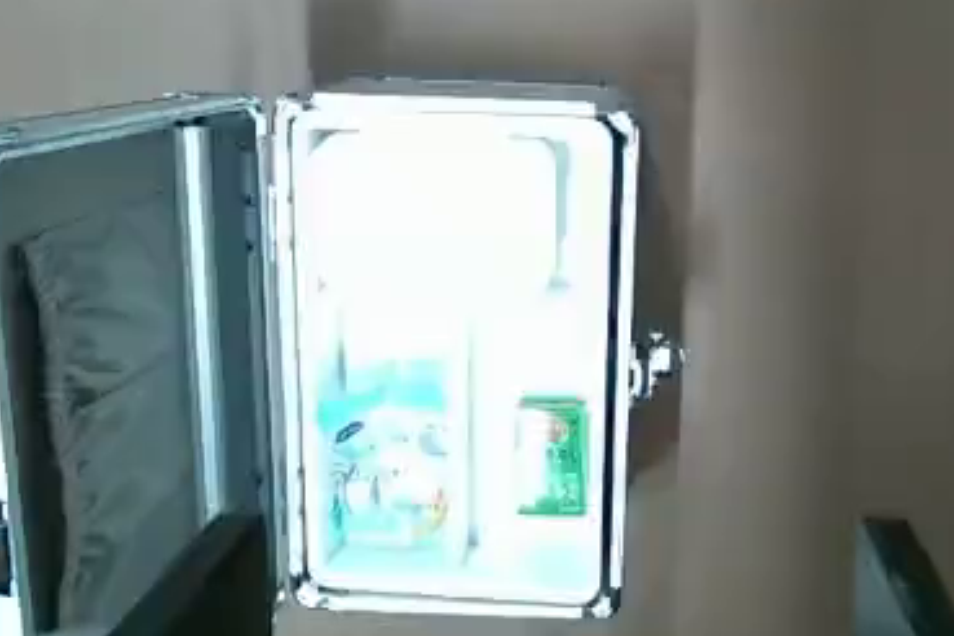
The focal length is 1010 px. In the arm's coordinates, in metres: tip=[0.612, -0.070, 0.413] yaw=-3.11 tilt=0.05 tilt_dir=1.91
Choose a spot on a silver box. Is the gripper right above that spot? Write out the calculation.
Silver box: pixel (334, 311)
Spot straight below the gripper: (606, 203)
Error right in the picture ≈ -0.133 m
Error up in the picture ≈ -0.056 m
Picture right, in the arm's axes = (cos(yaw), sin(yaw)) = (cos(-3.11), sin(-3.11)) = (-1.000, -0.032)
Picture up, in the arm's axes = (-sin(yaw), cos(yaw)) = (0.032, -1.000)
Move = error right × picture right + error up × picture up = -0.133 × (-1.000, -0.032) + (-0.056) × (0.032, -1.000) = (0.131, 0.060) m
Target = tip + move = (0.612, -0.070) + (0.131, 0.060) = (0.743, -0.010) m
Length of the move = √(0.131² + 0.060²) = 0.144 m
Lined up (within 0.02 m)? 0.144 ≥ 0.02, so no
